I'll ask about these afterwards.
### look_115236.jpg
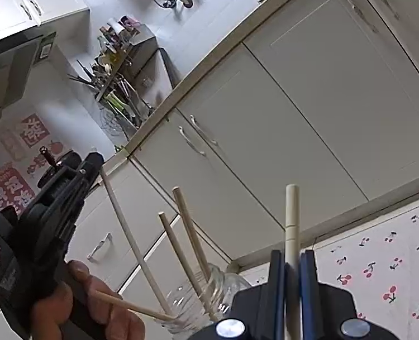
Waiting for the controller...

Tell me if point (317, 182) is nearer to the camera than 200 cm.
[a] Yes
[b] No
a
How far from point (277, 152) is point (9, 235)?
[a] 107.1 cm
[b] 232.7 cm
a
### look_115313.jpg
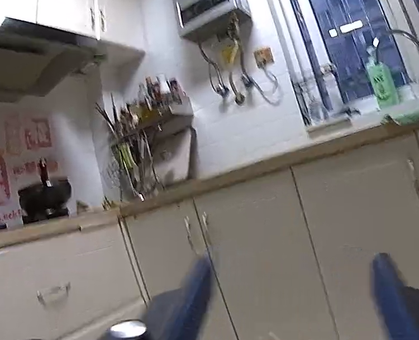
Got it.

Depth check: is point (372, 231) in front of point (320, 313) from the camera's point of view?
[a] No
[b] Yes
b
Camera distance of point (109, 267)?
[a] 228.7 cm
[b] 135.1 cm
b
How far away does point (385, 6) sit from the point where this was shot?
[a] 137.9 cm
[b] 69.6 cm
a
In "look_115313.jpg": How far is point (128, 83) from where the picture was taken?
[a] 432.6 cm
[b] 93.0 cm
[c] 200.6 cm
c
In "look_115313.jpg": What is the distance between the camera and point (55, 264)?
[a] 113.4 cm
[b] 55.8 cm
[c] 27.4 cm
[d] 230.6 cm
a
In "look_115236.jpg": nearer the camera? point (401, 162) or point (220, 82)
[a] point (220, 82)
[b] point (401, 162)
b
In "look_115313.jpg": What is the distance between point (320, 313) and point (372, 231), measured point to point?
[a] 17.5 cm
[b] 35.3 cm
b
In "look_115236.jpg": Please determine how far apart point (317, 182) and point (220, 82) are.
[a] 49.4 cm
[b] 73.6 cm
a
